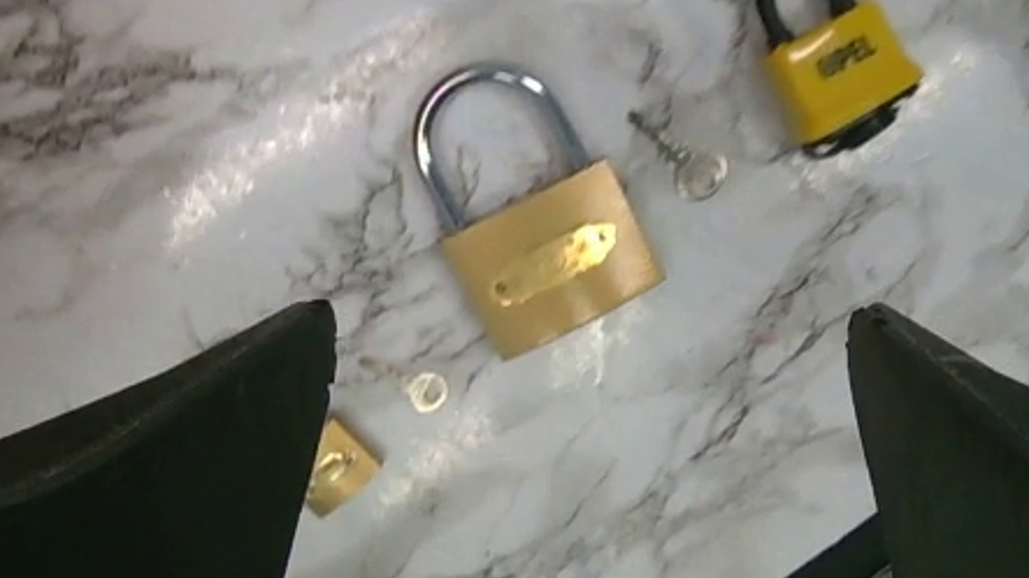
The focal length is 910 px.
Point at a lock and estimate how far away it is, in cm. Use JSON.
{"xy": [563, 254], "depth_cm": 32.1}
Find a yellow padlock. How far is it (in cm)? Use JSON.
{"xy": [842, 75], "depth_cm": 31.3}
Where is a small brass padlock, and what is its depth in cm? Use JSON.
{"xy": [347, 465], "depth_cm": 32.9}
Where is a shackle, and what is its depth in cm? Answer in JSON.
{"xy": [507, 75], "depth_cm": 32.5}
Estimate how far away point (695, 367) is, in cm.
35.1
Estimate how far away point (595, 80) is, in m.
0.330
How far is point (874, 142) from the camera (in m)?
0.347
